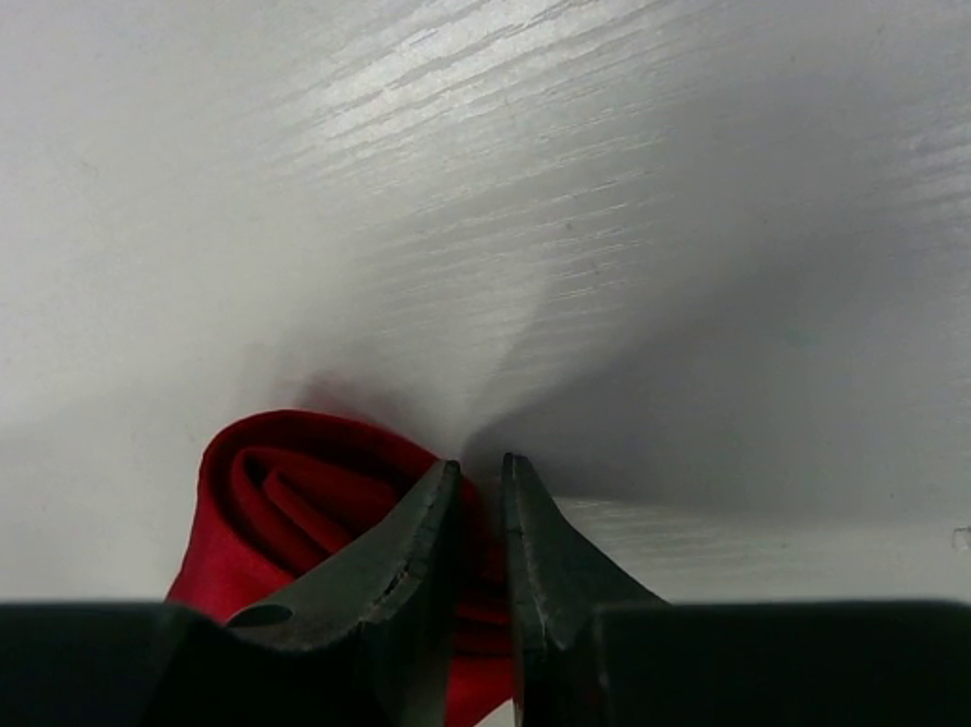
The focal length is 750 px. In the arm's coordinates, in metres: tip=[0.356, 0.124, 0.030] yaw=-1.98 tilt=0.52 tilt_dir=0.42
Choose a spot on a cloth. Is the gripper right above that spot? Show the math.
Cloth: at (292, 481)
Where the gripper would land: (490, 462)
Error right in the picture ≈ -0.037 m
Error up in the picture ≈ -0.004 m
Picture right, in the arm's axes = (cos(yaw), sin(yaw)) = (cos(-1.98), sin(-1.98)) = (-0.398, -0.917)
Picture up, in the arm's axes = (-sin(yaw), cos(yaw)) = (0.917, -0.398)
Move = error right * picture right + error up * picture up = -0.037 * (-0.398, -0.917) + (-0.004) * (0.917, -0.398) = (0.011, 0.036) m
Goal = tip + move = (0.356, 0.124) + (0.011, 0.036) = (0.367, 0.160) m
Length of the move = sqrt(0.011^2 + 0.036^2) = 0.038 m
Lined up (within 0.02 m)? 0.038 >= 0.02, so no
